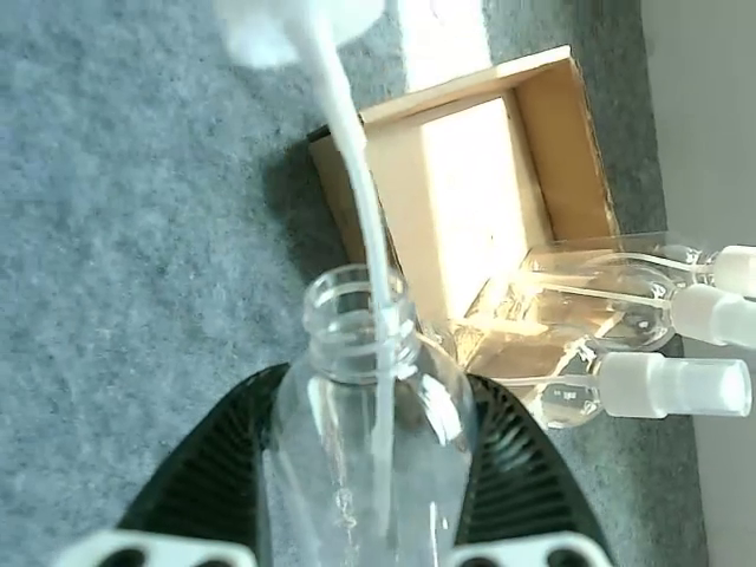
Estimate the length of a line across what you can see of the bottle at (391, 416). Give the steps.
True span ≈ 4.2 cm
Edges: (273, 416), (475, 416)
Span in the image = 475 - 273 = 202 px
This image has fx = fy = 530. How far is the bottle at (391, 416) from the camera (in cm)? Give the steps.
Depth = focal length × true span / span in the image = 530 × 4.2 / 202 = 11.0 cm
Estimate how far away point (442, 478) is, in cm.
10.9
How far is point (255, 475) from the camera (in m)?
0.094
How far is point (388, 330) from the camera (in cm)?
10.5
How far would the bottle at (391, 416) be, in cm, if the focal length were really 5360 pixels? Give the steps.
Depth = focal length × true span / span in the image = 5360 × 4.2 / 202 = 111.4 cm
